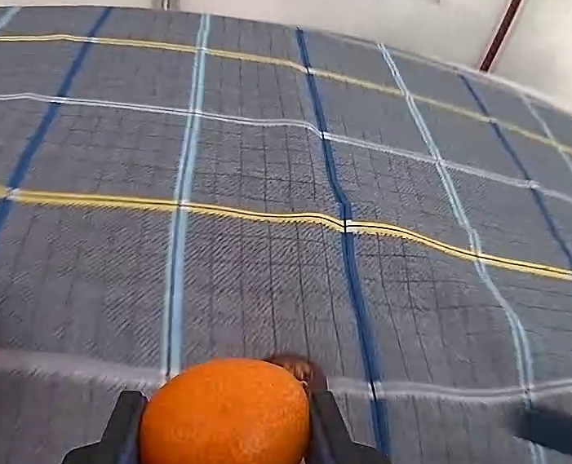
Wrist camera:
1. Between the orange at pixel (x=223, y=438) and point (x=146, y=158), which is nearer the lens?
orange at pixel (x=223, y=438)
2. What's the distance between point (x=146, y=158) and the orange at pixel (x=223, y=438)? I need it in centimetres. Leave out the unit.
25.9
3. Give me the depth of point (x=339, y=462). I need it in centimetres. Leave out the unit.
8.3
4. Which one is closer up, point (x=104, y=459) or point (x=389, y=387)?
point (x=104, y=459)
